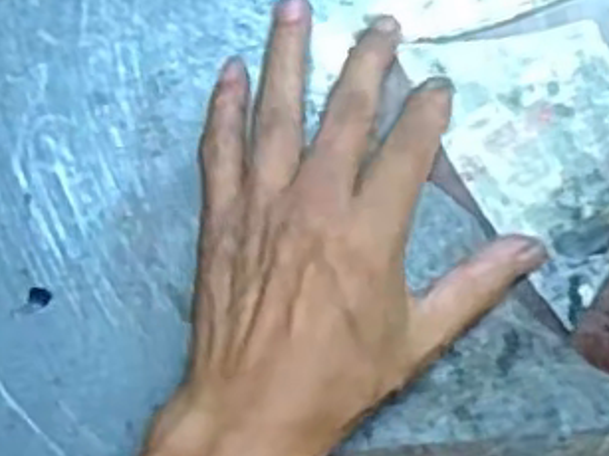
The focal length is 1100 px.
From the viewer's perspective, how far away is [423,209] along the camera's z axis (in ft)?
1.433

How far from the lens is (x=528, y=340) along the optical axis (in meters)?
0.430

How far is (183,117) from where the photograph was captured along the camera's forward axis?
0.444 meters

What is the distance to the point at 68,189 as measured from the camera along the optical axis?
0.446 m

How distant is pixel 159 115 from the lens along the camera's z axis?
0.444 meters

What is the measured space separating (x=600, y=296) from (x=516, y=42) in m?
0.102

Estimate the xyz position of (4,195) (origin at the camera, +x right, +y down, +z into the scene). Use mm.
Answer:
(-123, -13, 447)

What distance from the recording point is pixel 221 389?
0.382 metres

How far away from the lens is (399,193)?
394 mm

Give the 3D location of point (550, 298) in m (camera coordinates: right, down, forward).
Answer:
(0.093, 0.027, 0.429)

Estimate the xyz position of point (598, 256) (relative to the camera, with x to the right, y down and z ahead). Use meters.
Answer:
(0.111, 0.011, 0.427)

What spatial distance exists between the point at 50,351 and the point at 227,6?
15.7 cm

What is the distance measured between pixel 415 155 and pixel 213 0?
0.361 ft

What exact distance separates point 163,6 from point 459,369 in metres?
0.187

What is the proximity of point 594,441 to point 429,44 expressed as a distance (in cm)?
16.4

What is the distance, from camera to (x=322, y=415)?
376mm

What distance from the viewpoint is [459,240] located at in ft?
1.424

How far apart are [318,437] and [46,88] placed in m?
0.184
